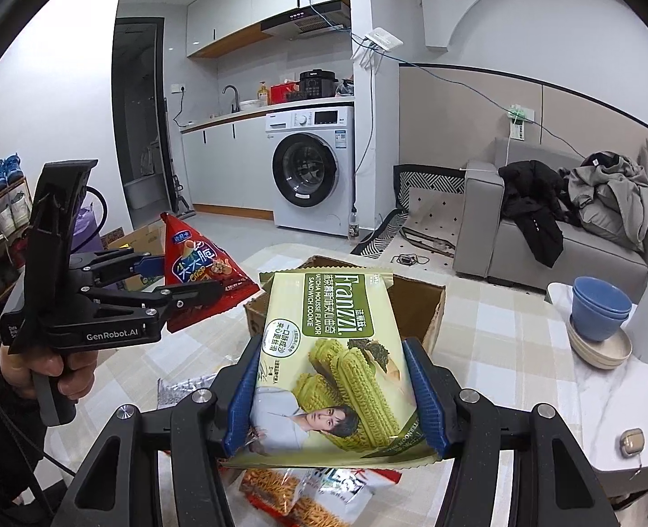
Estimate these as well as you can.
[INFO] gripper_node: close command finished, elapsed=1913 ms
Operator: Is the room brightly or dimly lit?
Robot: Brightly lit
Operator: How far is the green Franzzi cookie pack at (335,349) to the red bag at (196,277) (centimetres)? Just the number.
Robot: 12.1
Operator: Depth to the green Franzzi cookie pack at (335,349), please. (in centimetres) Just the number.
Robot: 9.7
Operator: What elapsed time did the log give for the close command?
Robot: The log gave an elapsed time of 1913 ms.
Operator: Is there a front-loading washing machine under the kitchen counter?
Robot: Yes, there is
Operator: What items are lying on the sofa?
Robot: A black garment and a grey garment
